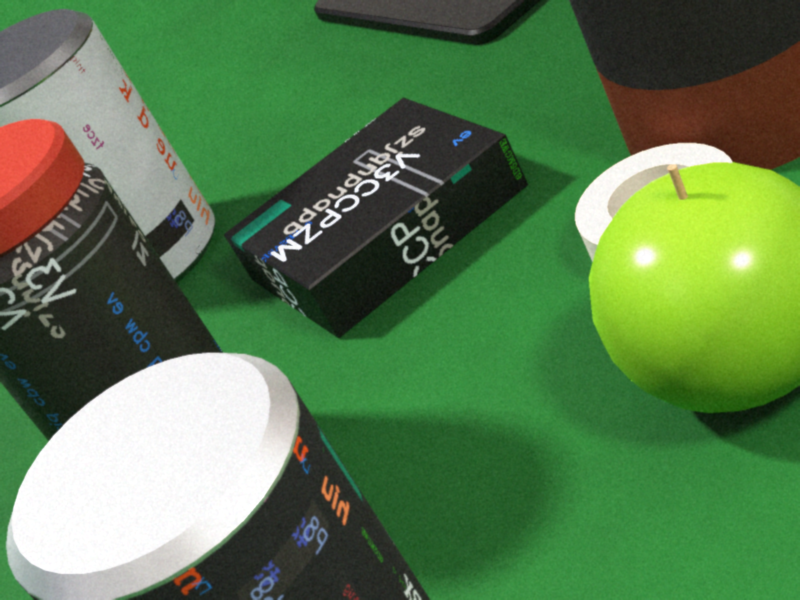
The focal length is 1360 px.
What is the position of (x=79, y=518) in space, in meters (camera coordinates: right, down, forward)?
(-0.062, 0.042, 0.264)

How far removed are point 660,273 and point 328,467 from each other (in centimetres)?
11.9

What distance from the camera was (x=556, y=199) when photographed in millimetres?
503

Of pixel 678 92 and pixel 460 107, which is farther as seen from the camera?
pixel 460 107

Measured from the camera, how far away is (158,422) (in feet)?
0.909

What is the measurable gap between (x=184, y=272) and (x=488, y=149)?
0.148m

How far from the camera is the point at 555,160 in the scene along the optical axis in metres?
0.523

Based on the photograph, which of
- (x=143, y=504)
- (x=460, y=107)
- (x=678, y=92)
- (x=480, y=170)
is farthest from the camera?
(x=460, y=107)

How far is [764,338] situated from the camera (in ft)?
1.132

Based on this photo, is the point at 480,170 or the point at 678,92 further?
the point at 480,170

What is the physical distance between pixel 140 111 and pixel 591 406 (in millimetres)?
243

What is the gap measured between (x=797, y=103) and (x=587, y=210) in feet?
0.254

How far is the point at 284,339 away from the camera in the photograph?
508mm

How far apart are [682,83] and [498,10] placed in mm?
194

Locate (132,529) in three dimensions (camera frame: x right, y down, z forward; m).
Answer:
(-0.050, 0.043, 0.254)

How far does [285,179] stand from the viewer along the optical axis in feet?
1.982

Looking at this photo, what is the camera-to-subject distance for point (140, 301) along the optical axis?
0.403m

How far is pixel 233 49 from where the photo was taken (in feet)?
2.444

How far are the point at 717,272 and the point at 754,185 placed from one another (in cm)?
2.9

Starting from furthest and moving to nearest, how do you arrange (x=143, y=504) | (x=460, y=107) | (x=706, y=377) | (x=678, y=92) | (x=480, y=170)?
(x=460, y=107) → (x=480, y=170) → (x=678, y=92) → (x=706, y=377) → (x=143, y=504)

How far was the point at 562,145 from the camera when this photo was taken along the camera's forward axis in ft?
1.736

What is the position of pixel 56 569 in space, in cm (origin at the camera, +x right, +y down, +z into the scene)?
(-6.4, 5.0, 25.4)
